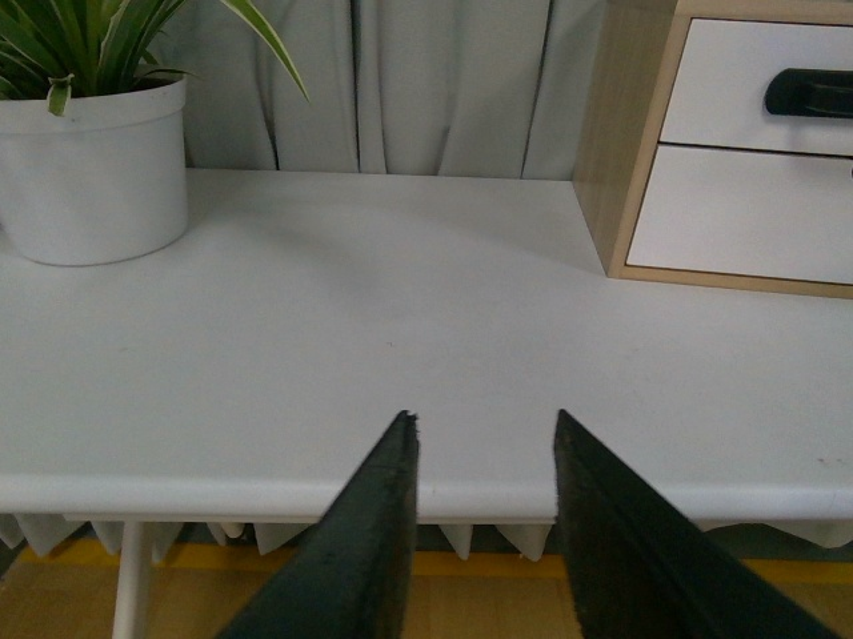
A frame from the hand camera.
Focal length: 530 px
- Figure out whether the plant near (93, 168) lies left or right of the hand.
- left
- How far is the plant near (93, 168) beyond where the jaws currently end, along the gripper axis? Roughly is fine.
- 0.32 meters
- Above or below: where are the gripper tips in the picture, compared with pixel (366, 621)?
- above
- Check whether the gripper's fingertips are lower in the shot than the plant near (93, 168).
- yes
